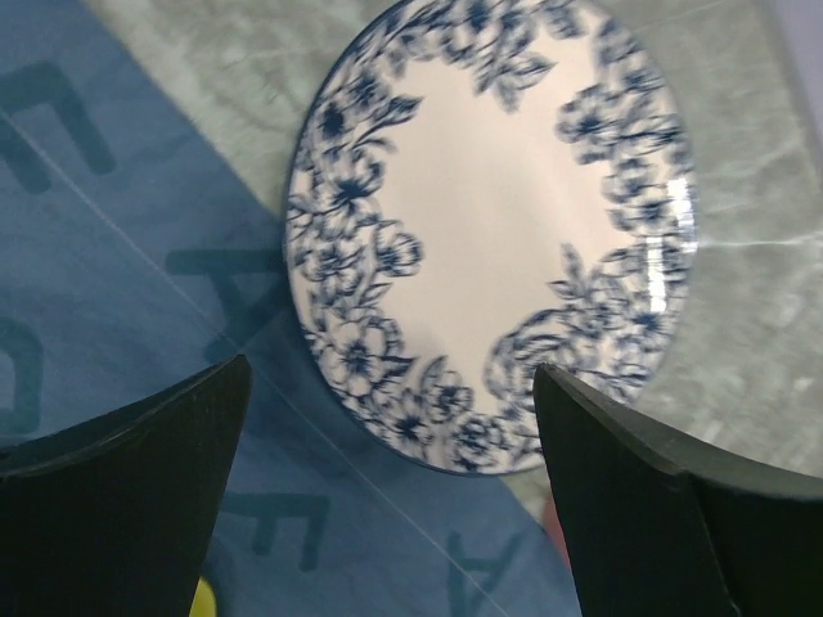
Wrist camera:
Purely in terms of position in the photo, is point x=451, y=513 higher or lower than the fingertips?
Lower

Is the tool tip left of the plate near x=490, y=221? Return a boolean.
True

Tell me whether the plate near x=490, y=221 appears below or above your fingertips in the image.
Above

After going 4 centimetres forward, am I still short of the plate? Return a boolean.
True

